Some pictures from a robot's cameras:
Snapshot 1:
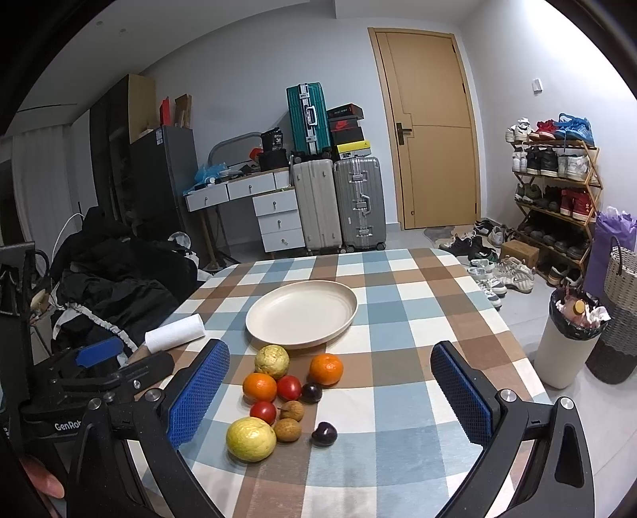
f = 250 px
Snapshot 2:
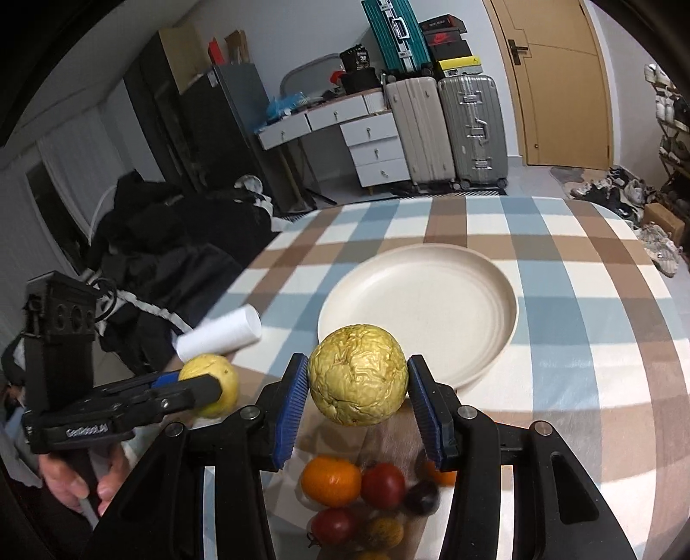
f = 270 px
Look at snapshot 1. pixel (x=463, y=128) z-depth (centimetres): 187
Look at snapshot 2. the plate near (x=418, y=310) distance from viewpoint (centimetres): 27
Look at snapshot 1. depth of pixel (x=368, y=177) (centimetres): 168
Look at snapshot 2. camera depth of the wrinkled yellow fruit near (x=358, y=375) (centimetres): 10
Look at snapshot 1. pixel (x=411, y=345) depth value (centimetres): 33
